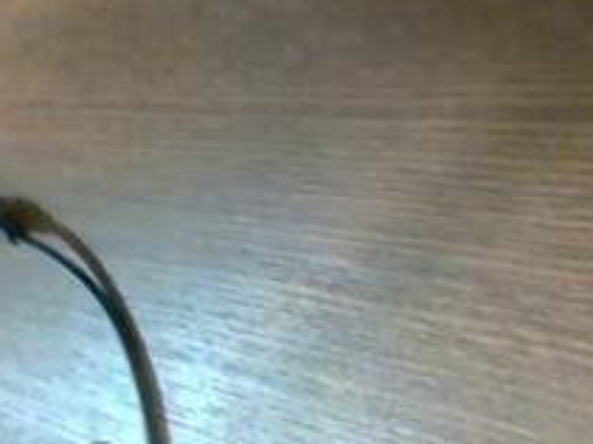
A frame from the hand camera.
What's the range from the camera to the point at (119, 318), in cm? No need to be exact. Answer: 27 cm.
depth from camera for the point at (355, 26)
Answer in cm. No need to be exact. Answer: 21 cm.
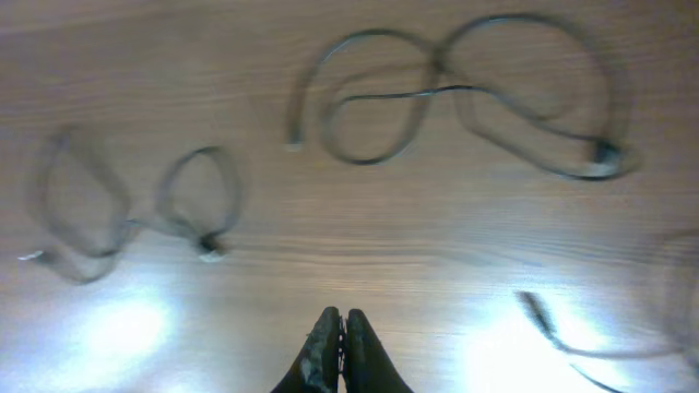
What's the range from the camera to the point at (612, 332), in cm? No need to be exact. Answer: 34 cm.
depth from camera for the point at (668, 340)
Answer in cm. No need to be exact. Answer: 33 cm.
